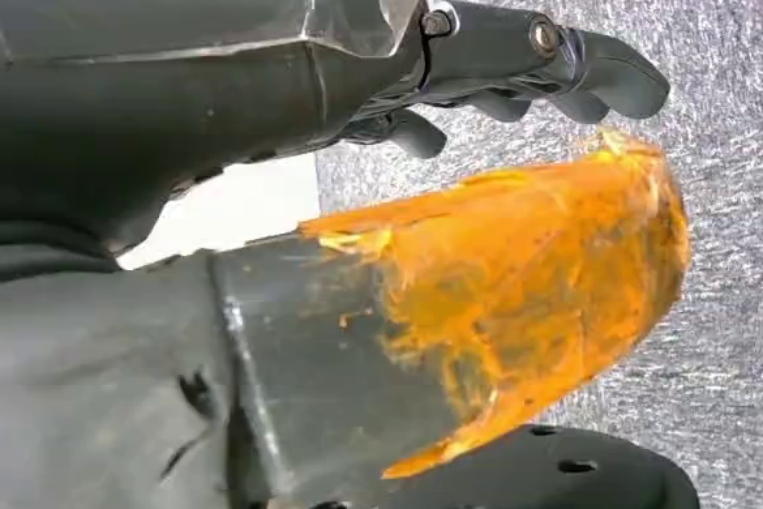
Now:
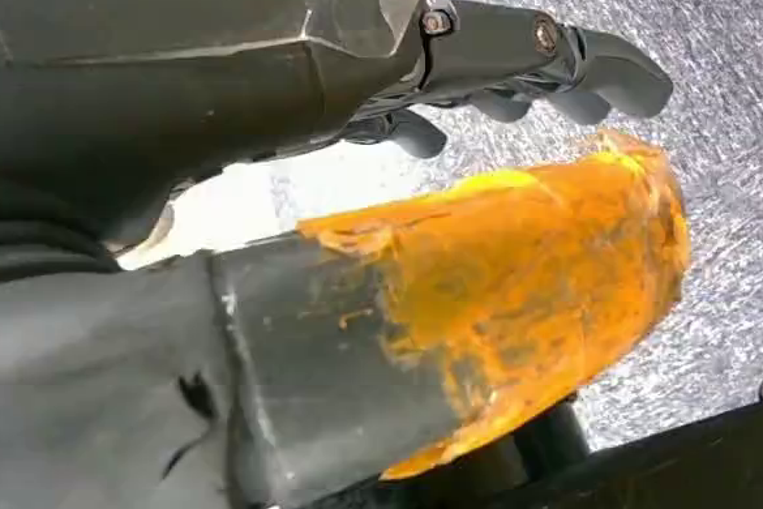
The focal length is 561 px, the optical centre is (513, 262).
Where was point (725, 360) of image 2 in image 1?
[753, 303]
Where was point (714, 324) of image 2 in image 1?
[756, 263]
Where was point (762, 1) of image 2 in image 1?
out of view
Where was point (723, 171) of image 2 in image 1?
out of view
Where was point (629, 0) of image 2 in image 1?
out of view
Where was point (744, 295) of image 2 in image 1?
out of view
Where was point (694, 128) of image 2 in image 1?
out of view
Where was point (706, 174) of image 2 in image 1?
out of view
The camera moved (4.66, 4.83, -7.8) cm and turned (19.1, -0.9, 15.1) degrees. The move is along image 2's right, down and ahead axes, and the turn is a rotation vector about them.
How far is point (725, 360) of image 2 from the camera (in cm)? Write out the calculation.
In image 1: (753, 303)
Lens distortion: small
Without the rotation = (753, 303) rotated by (-19.1, 0.9, -15.1) degrees = (808, 429)
Parallax in x = 808 − 725 = 83 px
Pixels from centre = 808 − 513 = 295 px
Depth = (focal length × move right − pixels from centre × move ahead) ÷ parallax = (561 × 4.66 − 295 × (-7.8)) ÷ 83 = (2614.26 − (-2301)) ÷ 83 = 4915.26 ÷ 83 = 59.2 cm
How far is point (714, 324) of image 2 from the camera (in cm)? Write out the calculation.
In image 1: (756, 263)
Lens distortion: small
Without the rotation = (756, 263) rotated by (-19.1, 0.9, -15.1) degrees = (793, 386)
Parallax in x = 793 − 714 = 79 px
Pixels from centre = 793 − 513 = 280 px
Depth = (focal length × move right − pixels from centre × move ahead) ÷ parallax = (561 × 4.66 − 280 × (-7.8)) ÷ 79 = (2614.26 − (-2184)) ÷ 79 = 4798.26 ÷ 79 = 60.7 cm
